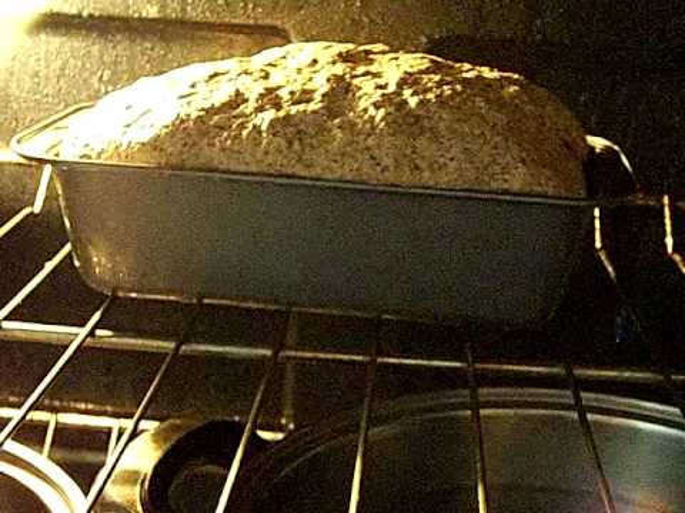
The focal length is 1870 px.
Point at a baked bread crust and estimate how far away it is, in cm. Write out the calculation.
Pixel: (344, 123)
Opposite edges: (79, 118), (584, 136)
Size in pixels = √((584 − 79)² + (136 − 118)²) = 505 px
True size ≈ 21.9 cm
Depth = focal length × true size / size in pixels = 1870 × 21.9 / 505 = 81.1 cm
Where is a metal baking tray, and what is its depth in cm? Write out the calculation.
Pixel: (311, 238)
Opposite edges: (63, 213), (572, 264)
Size in pixels = √((572 − 63)² + (264 − 213)²) = 512 px
True size ≈ 22.1 cm
Depth = focal length × true size / size in pixels = 1870 × 22.1 / 512 = 80.7 cm
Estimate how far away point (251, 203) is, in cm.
79.6
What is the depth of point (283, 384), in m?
1.003
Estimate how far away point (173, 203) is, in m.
0.799
